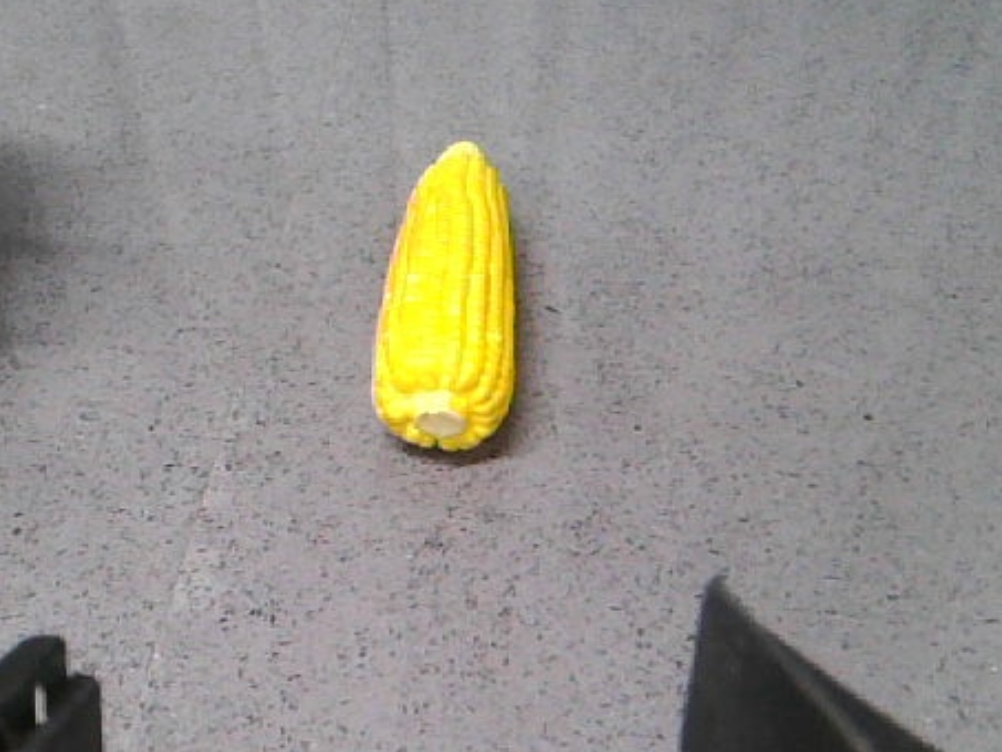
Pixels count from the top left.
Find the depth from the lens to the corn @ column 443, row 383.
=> 375 millimetres
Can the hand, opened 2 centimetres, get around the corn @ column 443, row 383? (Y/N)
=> N
